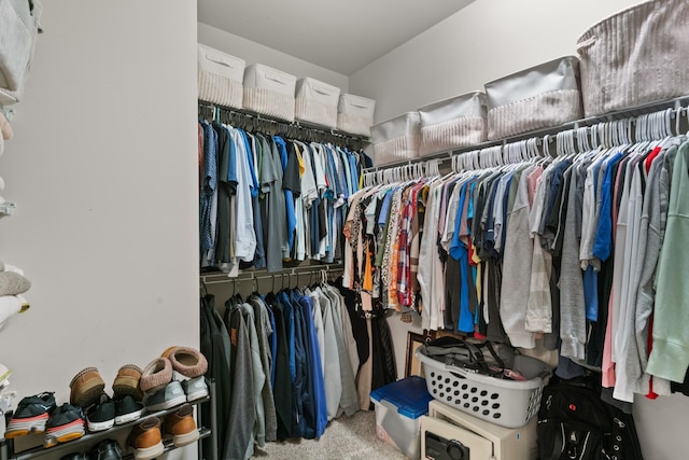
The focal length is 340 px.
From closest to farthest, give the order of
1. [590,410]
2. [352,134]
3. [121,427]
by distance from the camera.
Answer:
1. [121,427]
2. [590,410]
3. [352,134]

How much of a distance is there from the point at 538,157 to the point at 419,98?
1.15m

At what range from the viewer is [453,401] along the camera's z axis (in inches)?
71.0

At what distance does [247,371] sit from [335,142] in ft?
6.01

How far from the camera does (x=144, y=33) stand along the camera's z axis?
133cm

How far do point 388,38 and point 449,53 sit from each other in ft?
1.67

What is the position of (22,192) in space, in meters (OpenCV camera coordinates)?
(-1.03, -0.12, 1.09)

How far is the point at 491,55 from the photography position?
210 centimetres

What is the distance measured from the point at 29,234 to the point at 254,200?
1106mm

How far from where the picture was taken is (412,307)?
6.39ft

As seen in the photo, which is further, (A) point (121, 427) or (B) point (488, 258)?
(B) point (488, 258)

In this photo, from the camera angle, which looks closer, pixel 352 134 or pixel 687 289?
pixel 687 289

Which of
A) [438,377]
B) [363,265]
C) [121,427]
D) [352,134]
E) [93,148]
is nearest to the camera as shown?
[121,427]

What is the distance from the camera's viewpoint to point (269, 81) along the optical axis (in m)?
2.25

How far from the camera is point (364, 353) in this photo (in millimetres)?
2533

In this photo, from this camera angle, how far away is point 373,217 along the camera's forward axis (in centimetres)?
220

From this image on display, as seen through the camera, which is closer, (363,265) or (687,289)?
(687,289)

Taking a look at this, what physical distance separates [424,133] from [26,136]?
1.90 meters

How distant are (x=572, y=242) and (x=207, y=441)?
68.3 inches

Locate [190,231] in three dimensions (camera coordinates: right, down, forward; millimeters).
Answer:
(-646, 4, 1426)

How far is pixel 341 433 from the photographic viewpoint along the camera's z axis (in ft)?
7.34

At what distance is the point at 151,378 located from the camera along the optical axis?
1055 mm

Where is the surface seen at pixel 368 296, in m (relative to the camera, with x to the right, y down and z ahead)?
(0.16, 0.44, 2.24)
